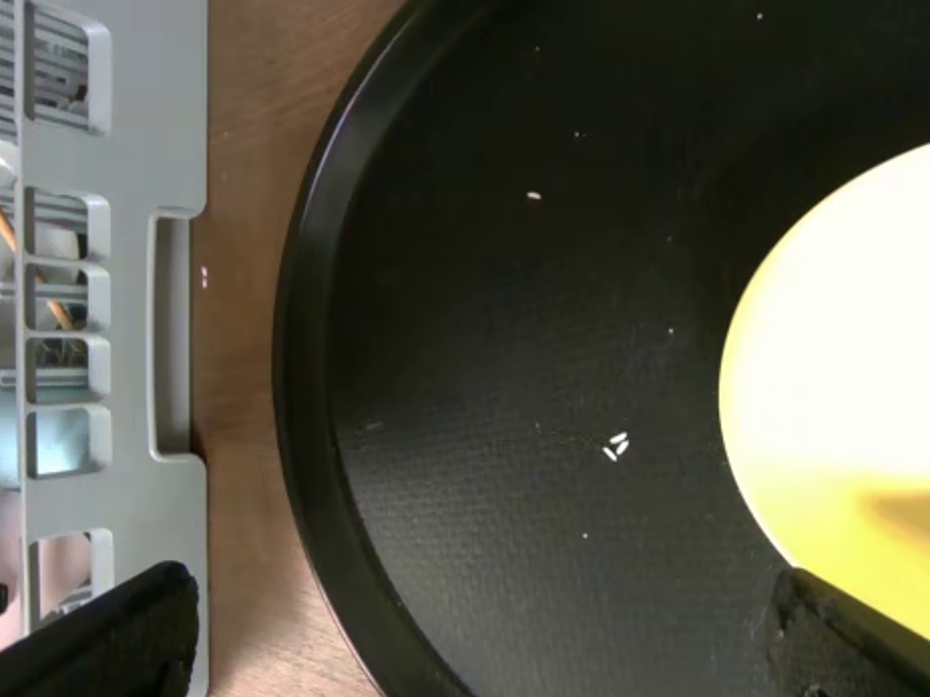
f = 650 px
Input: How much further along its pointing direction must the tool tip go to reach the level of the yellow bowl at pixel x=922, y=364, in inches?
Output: Something like 3.7 inches.
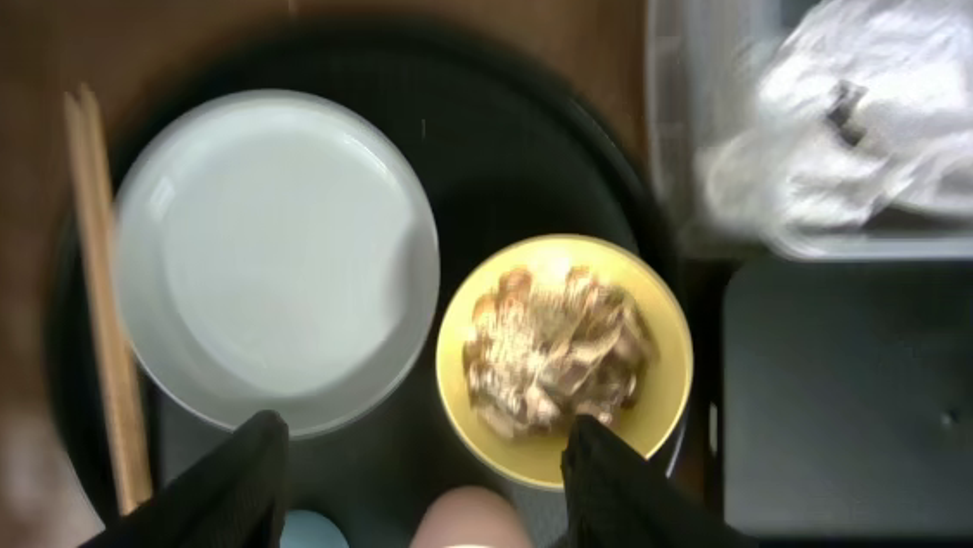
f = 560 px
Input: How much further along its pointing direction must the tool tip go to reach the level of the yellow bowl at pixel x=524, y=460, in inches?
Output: Something like 5.4 inches.
